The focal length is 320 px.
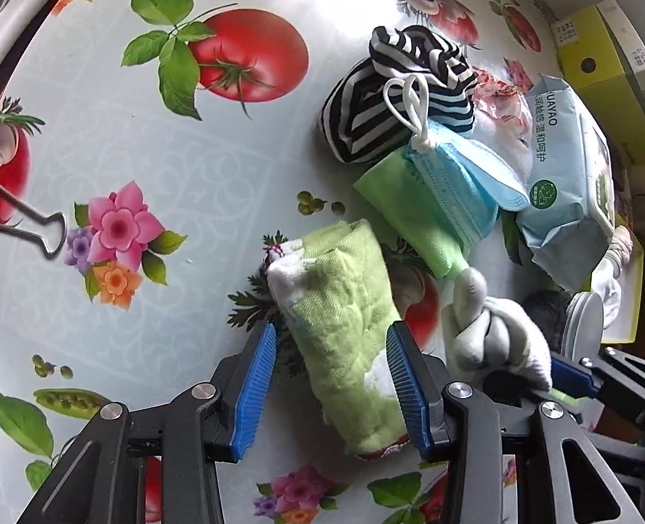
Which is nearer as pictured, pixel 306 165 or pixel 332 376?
pixel 332 376

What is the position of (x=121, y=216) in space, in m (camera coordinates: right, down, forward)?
(-0.093, -0.020, 0.126)

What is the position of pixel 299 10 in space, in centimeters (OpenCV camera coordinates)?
(-1.5, -15.5, 15.3)

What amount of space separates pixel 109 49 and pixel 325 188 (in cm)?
14.7

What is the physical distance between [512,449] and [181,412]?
8.5 cm

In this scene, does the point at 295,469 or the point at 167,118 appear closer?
the point at 167,118

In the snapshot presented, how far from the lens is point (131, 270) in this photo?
12.9 centimetres

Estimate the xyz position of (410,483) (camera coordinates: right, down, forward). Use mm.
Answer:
(64, 164, 188)

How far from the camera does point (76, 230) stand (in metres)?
0.117

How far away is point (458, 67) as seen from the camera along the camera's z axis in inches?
5.66

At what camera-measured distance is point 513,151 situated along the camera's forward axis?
0.610ft

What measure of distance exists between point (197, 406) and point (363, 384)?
81 millimetres

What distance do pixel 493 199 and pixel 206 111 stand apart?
158mm

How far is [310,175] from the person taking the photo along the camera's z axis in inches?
6.25

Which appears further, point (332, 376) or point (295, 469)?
point (295, 469)

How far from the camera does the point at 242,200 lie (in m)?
0.147

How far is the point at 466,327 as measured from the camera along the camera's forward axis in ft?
0.438

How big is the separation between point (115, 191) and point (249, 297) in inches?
3.27

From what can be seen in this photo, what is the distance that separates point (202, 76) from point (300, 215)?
0.091m

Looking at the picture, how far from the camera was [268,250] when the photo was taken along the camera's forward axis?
0.152 m

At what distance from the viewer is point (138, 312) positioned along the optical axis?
5.12 inches
